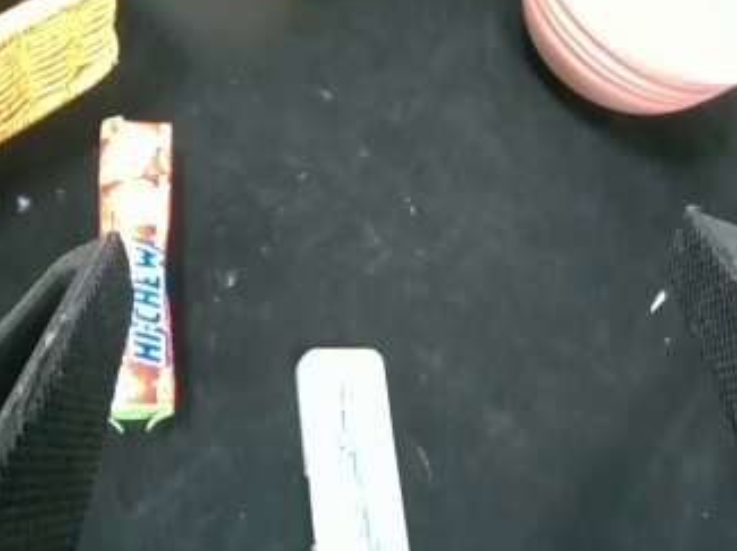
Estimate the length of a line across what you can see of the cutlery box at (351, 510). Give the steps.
True size ≈ 3.6 cm
Edges: (312, 514), (402, 505)
Size in pixels = √((402 − 312)² + (514 − 505)²) = 90 px
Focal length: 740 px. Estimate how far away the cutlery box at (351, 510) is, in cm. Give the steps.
Depth = focal length × true size / size in pixels = 740 × 3.6 / 90 = 29.6 cm
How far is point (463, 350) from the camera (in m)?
0.337
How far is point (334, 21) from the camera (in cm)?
39.9
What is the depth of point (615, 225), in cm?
40.2
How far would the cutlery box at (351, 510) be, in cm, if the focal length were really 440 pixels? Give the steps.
Depth = focal length × true size / size in pixels = 440 × 3.6 / 90 = 17.6 cm
